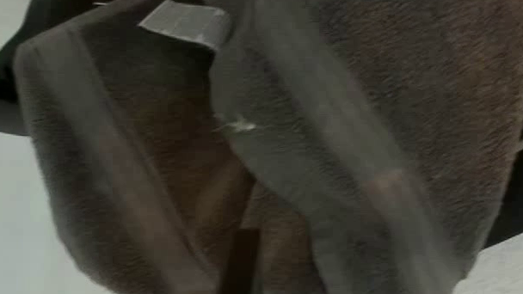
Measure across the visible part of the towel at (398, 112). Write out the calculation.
Actual size ~ 21.5 cm
Opposite edges: (221, 48), (514, 155)
Size in the image = sqrt((514 - 221)**2 + (155 - 48)**2) = 312 px
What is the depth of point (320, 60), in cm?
40.4
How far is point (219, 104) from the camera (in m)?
0.447
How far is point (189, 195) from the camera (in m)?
0.474
